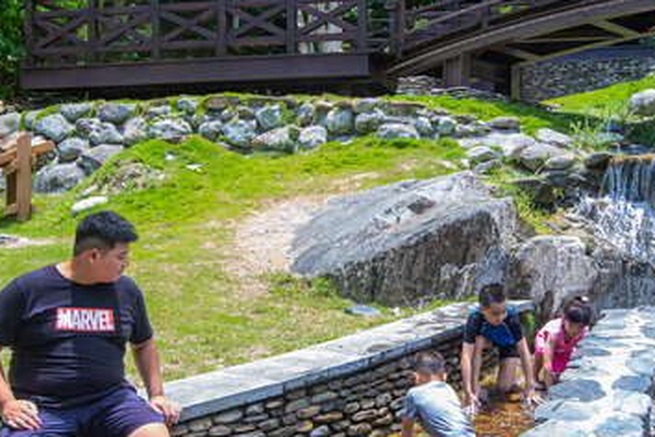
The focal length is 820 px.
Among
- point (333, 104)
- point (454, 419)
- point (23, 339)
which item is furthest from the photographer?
point (333, 104)

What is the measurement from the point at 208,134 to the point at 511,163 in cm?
501

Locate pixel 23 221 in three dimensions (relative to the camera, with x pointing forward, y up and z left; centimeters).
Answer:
(1129, -5, 406)

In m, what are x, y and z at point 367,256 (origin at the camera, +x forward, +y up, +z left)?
(8.33, -0.39, -0.41)

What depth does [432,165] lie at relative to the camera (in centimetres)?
1107

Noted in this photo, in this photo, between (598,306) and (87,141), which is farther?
(87,141)

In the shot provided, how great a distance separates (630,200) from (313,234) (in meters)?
4.39

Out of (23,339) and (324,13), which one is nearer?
(23,339)

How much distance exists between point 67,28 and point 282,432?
518 inches

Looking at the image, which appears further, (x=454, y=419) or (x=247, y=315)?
(x=247, y=315)

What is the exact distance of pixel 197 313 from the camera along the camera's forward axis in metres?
7.30

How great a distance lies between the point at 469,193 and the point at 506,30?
6336 mm

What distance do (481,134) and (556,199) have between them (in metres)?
2.48

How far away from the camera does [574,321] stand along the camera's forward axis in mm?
6330

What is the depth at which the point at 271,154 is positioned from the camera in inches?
510

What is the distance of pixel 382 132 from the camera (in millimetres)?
12598

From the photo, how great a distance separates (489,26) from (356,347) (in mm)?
10389

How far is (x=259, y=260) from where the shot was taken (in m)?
9.10

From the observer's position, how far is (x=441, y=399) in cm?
470

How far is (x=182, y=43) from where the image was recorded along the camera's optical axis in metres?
15.9

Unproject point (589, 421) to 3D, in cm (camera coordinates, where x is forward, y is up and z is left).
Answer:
(388, -99, -128)

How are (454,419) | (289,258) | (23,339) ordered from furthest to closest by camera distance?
1. (289,258)
2. (454,419)
3. (23,339)

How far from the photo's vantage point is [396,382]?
6066 millimetres
